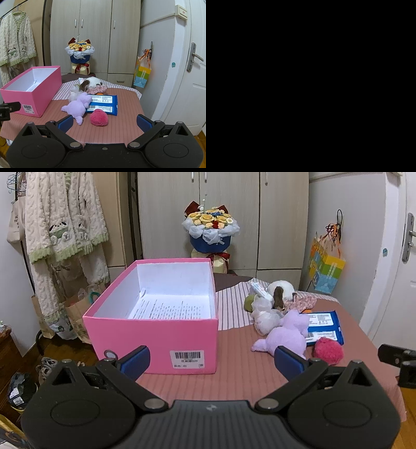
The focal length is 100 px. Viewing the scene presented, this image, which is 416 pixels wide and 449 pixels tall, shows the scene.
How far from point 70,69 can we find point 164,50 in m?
1.027

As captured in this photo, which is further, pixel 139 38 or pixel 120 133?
pixel 139 38

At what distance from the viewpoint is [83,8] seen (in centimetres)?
88.9

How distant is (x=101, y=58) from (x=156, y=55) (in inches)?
24.75

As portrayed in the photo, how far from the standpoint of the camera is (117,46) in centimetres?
111.5

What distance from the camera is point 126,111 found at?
0.385 metres

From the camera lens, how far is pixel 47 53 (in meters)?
1.237

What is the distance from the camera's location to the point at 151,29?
80.7cm

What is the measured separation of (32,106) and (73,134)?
0.175 metres

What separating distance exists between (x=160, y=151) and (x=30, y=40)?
1422mm

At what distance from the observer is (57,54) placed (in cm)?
108.6

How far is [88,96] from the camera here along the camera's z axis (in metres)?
0.352

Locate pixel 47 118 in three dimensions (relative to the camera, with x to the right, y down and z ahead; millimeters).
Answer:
(-202, 119, 305)

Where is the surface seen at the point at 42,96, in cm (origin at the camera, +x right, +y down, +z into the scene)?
(-22.7, 4.1, 32.6)

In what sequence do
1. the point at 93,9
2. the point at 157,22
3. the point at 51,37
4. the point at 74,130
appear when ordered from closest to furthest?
1. the point at 74,130
2. the point at 157,22
3. the point at 93,9
4. the point at 51,37

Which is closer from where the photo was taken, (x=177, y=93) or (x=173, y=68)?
(x=173, y=68)

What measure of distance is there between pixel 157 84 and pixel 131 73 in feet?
1.942

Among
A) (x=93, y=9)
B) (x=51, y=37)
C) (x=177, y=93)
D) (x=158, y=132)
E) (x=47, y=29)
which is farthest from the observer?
(x=47, y=29)

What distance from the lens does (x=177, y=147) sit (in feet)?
0.131

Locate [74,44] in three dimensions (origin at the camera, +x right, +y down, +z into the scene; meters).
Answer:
(-0.267, -0.376, 0.873)

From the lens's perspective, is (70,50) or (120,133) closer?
(120,133)

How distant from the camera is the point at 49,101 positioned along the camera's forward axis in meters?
0.391

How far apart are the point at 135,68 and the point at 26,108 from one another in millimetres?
970
